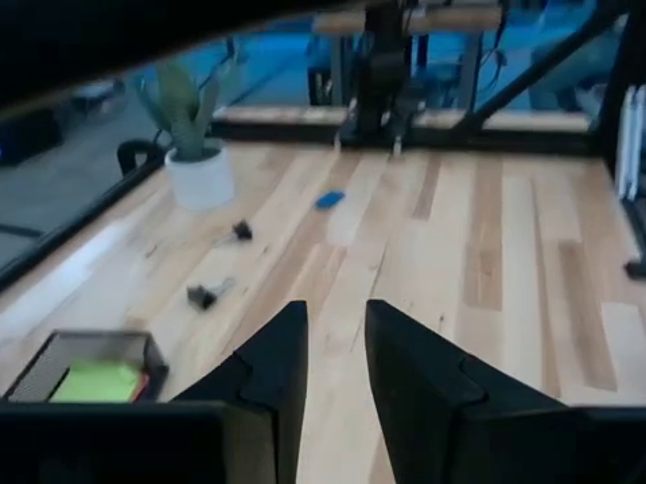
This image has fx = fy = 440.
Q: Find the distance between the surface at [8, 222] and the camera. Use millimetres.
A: approximately 2467mm
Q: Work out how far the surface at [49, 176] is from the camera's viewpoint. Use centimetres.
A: approximately 293.0cm
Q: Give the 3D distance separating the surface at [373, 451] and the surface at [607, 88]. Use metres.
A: approximately 0.610m
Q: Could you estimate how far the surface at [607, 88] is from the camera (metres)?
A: approximately 0.641m
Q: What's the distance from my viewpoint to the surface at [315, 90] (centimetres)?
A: approximately 273.5cm
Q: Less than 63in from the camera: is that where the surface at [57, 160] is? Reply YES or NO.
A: NO
